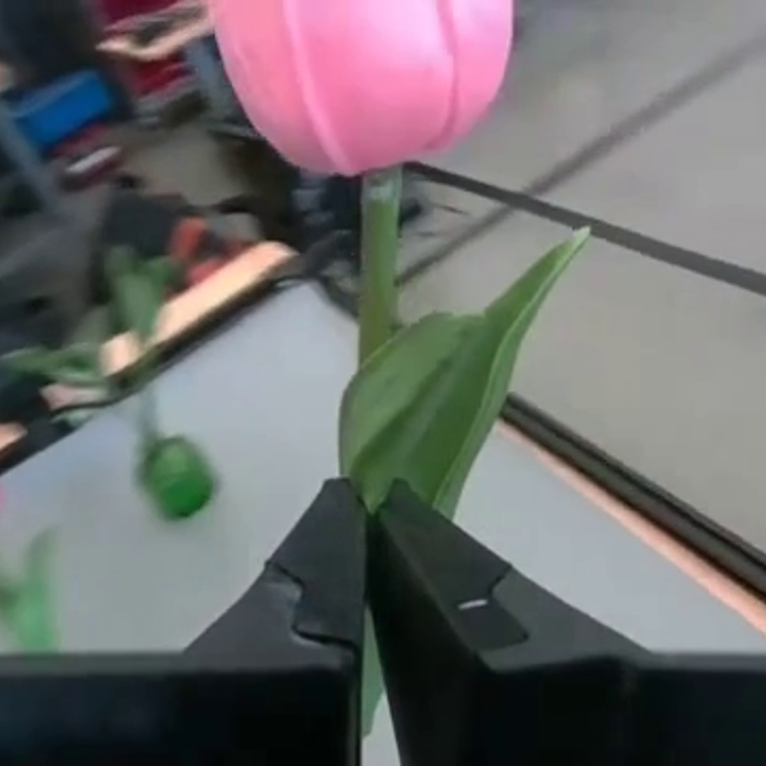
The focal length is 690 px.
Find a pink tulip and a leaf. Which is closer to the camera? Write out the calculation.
Pink tulip: pixel (364, 75), depth: about 8.7 cm
Leaf: pixel (424, 394), depth: about 11.2 cm
Depths: 8.7 < 11.2
Closer to the camera: pink tulip
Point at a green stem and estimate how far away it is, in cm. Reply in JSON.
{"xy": [377, 305], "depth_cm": 10.9}
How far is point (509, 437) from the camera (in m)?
0.586
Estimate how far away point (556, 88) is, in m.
2.946
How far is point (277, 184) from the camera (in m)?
2.401
